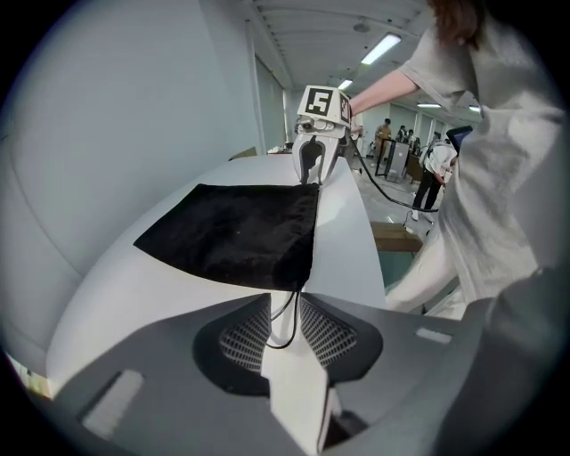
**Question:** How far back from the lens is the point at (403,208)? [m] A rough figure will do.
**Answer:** Approximately 2.10 m.

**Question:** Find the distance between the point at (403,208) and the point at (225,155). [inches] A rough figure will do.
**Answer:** Approximately 119 in.

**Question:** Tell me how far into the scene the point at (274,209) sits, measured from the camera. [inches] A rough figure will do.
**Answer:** Approximately 10 in.

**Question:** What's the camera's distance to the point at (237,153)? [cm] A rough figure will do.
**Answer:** Approximately 113 cm.

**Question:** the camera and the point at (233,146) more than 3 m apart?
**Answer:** No.

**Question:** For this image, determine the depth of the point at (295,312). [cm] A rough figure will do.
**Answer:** Approximately 12 cm.

